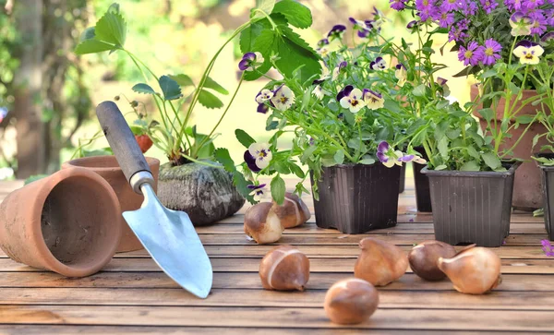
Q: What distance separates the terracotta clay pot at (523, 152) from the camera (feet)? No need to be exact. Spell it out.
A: five feet
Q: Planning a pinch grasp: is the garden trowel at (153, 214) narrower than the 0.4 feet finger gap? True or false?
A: true
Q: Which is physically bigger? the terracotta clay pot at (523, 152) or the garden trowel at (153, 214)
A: the garden trowel
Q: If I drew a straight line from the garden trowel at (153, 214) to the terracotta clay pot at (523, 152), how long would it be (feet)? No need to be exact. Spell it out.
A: two feet
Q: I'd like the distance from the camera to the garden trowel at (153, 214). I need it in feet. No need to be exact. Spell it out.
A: four feet
